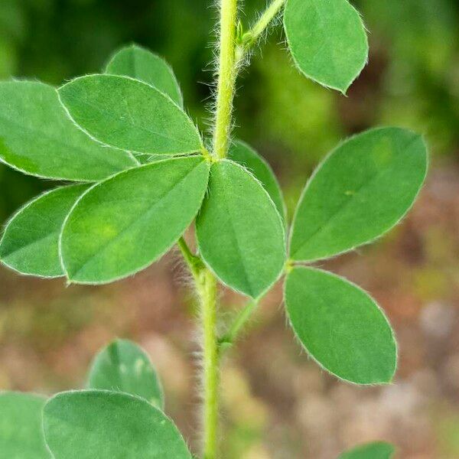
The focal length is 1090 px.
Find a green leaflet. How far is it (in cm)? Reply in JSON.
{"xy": [131, 219], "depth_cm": 14.9}
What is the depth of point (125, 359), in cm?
19.1
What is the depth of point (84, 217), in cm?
14.8
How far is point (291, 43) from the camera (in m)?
0.141
